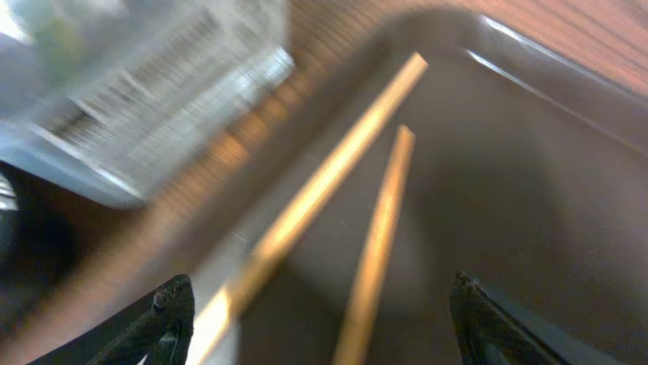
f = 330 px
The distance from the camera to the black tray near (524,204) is 0.15 m.
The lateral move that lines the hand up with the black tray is 0.09 m to the right.
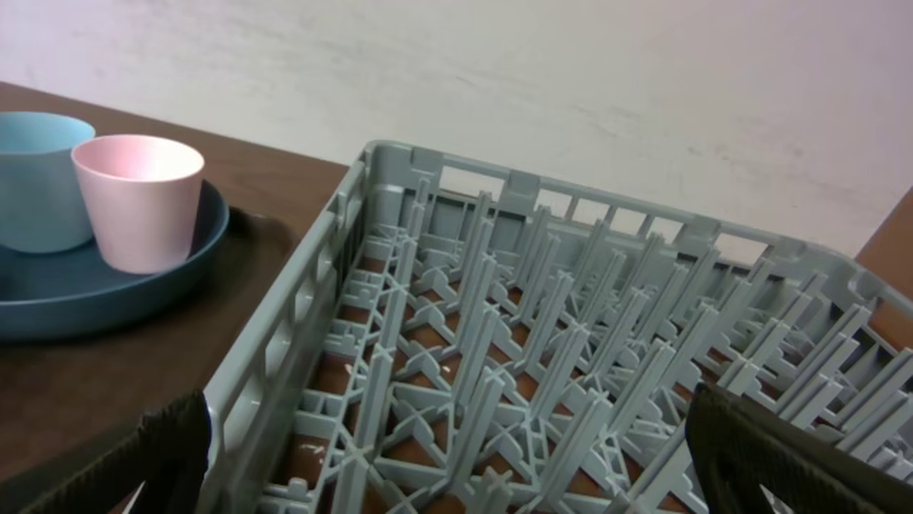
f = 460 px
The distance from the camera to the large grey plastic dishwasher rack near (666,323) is 0.41 m.
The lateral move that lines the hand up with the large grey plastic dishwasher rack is 0.19 m to the right.
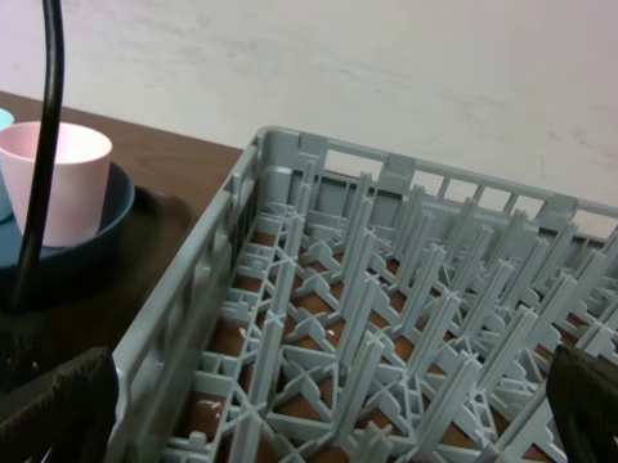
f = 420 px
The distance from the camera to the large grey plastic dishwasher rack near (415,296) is 0.34 m.
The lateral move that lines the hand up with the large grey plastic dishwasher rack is 0.06 m to the right.
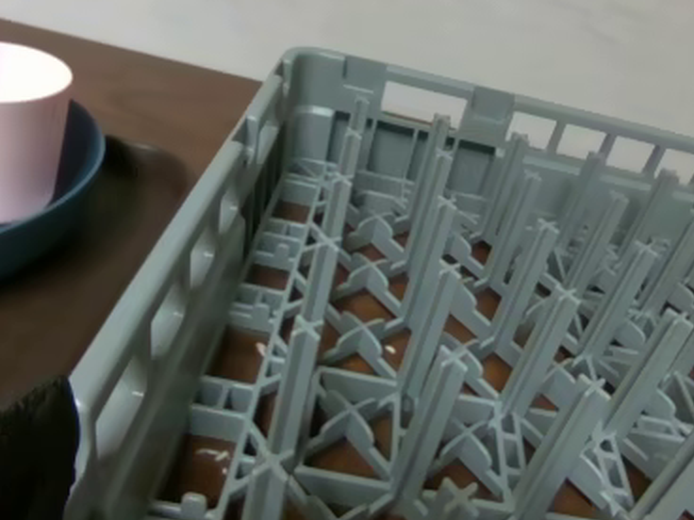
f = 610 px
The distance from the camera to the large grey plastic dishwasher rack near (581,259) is 0.40 m.
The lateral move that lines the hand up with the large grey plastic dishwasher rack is 0.12 m to the right.
